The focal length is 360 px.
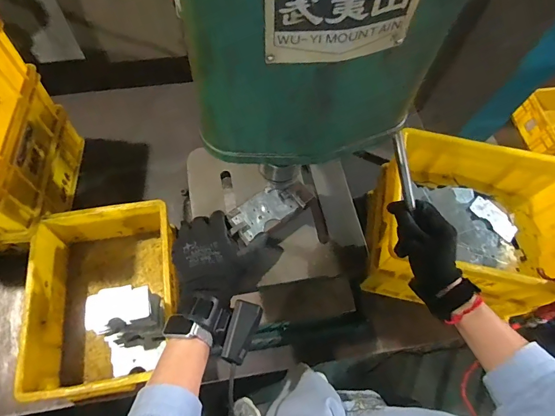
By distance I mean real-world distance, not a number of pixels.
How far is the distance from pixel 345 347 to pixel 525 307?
33.6 cm

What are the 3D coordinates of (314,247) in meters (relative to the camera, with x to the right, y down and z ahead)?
(0.054, 0.059, 0.537)

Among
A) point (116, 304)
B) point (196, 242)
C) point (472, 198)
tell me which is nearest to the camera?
point (196, 242)

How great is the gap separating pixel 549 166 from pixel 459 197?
0.17m

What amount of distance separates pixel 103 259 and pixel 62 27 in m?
0.81

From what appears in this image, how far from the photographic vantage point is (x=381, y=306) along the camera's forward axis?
0.79m

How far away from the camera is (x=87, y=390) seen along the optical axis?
0.57m

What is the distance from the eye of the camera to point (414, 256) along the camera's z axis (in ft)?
1.54

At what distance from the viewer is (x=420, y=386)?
1412 mm

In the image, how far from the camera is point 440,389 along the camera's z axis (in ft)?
4.47

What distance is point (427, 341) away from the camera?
73.3 centimetres

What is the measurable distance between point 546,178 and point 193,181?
698mm

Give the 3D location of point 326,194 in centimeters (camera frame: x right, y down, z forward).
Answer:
(7.8, -2.2, 57.9)

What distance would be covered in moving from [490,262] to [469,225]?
73 millimetres

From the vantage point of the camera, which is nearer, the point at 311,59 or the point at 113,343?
the point at 311,59

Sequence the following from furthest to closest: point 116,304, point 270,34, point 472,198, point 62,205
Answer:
1. point 62,205
2. point 472,198
3. point 116,304
4. point 270,34

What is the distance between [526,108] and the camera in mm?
1925

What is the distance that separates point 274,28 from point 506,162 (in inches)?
26.99

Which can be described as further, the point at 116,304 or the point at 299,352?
the point at 299,352

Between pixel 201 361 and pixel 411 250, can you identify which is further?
pixel 411 250

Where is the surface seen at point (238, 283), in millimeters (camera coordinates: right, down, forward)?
(-52, 100, 474)

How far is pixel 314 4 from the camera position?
0.17m

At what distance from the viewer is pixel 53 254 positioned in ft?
2.35
